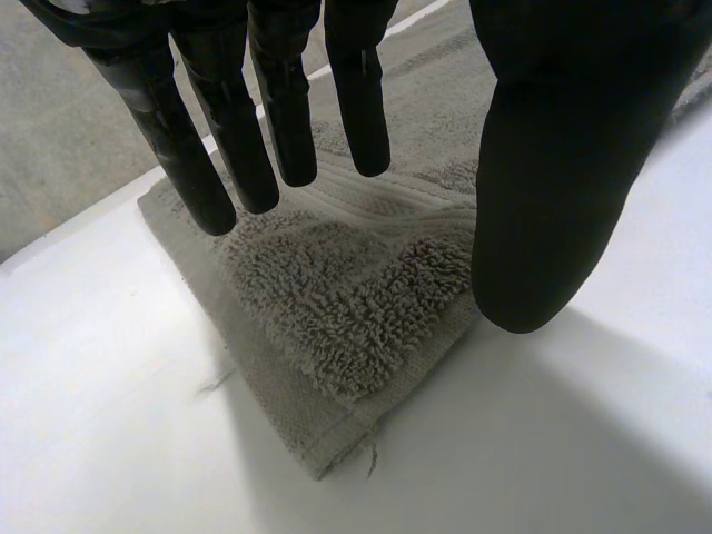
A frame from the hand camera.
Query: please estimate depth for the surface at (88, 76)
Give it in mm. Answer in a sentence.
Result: Looking through the camera, the surface at (88, 76) is about 569 mm away.
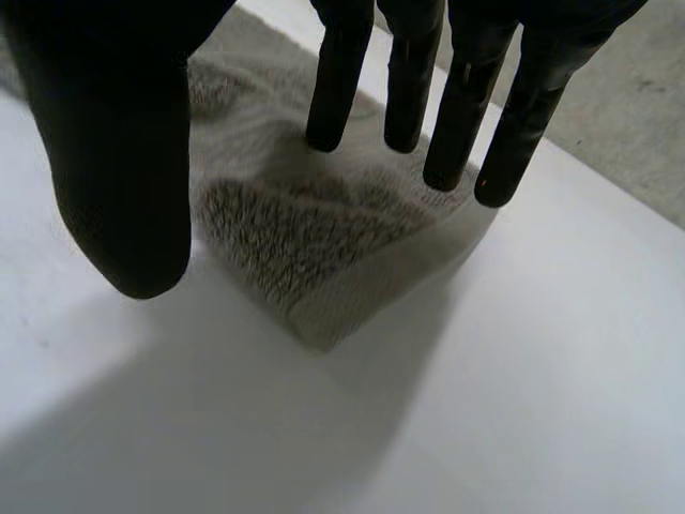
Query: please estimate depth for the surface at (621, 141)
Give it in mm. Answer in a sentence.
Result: Looking through the camera, the surface at (621, 141) is about 530 mm away.
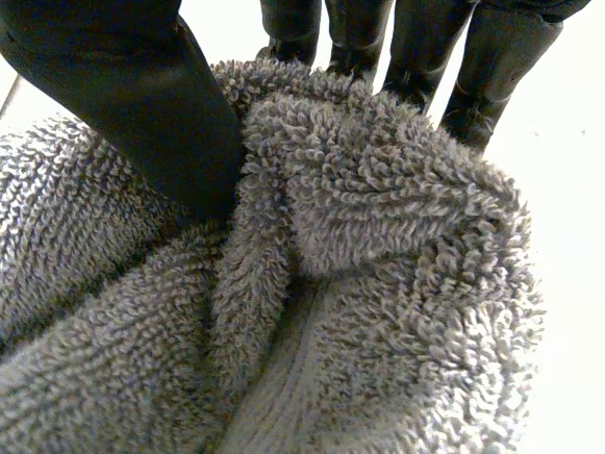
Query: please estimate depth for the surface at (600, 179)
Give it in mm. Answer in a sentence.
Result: Looking through the camera, the surface at (600, 179) is about 587 mm away.
